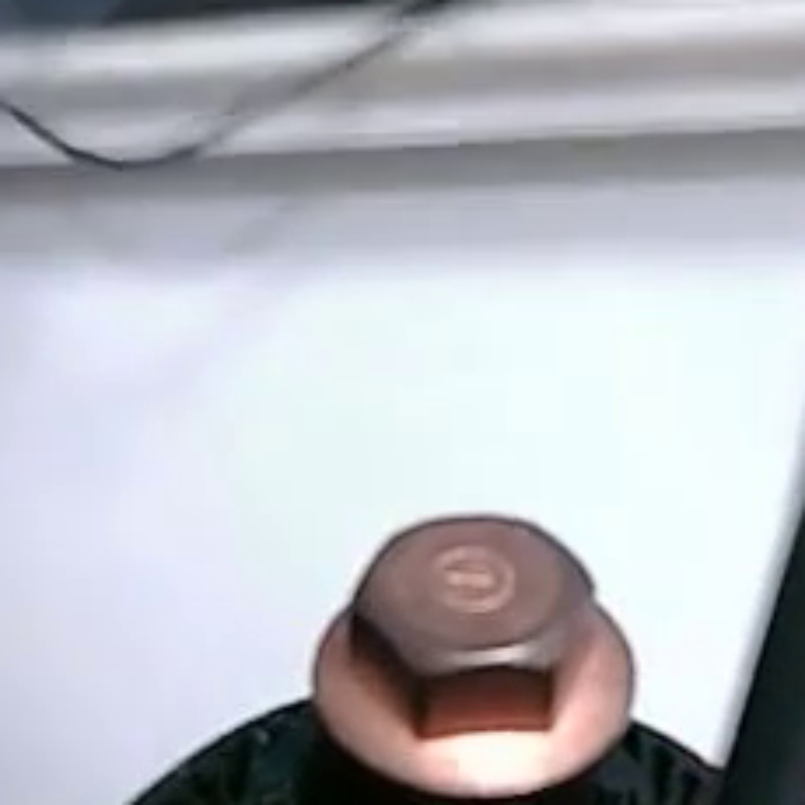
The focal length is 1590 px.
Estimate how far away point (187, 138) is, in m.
0.45
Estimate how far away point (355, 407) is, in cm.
48.8
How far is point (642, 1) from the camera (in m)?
0.41
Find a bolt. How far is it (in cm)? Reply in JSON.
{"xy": [470, 610], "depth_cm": 11.4}
